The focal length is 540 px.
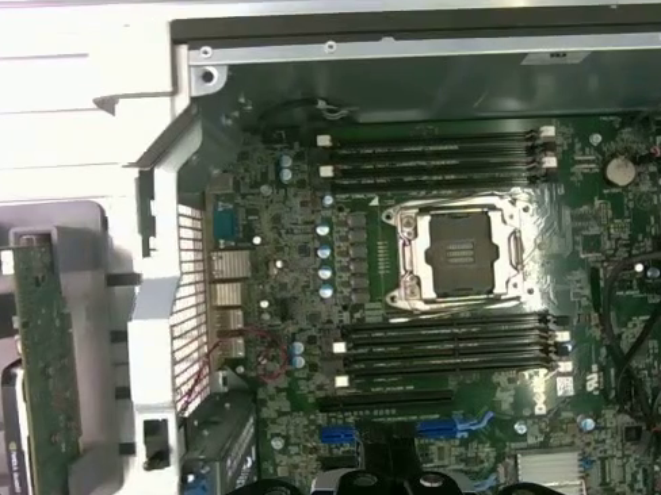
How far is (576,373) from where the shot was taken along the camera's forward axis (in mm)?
356

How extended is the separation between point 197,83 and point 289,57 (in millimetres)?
39

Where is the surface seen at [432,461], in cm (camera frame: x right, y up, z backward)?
(6.9, -14.6, -35.8)

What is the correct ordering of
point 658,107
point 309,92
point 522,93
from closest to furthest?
point 309,92, point 522,93, point 658,107

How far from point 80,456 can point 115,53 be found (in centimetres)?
26.8

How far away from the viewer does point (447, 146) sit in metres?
0.357

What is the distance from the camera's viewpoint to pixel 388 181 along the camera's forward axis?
0.360 meters

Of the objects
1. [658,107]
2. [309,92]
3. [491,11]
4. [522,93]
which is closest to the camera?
[491,11]

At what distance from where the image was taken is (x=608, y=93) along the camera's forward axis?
0.306 metres

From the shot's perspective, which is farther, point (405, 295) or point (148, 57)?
point (405, 295)

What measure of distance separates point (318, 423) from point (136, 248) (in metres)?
0.192

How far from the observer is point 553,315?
0.352 meters

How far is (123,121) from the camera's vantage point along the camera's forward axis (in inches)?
8.61

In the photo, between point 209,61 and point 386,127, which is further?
point 386,127

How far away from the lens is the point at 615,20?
21.0 cm

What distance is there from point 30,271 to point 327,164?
18.7 cm

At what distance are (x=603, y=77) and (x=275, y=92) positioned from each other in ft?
0.556

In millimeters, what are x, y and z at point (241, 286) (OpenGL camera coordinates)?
(-55, -24, -338)

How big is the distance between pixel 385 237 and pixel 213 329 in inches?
4.98

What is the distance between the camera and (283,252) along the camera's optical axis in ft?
1.189

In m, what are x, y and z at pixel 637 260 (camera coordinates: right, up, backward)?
(0.203, -0.008, -0.341)

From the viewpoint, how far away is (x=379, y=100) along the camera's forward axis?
0.997 feet

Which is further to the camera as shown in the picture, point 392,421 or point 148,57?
point 392,421
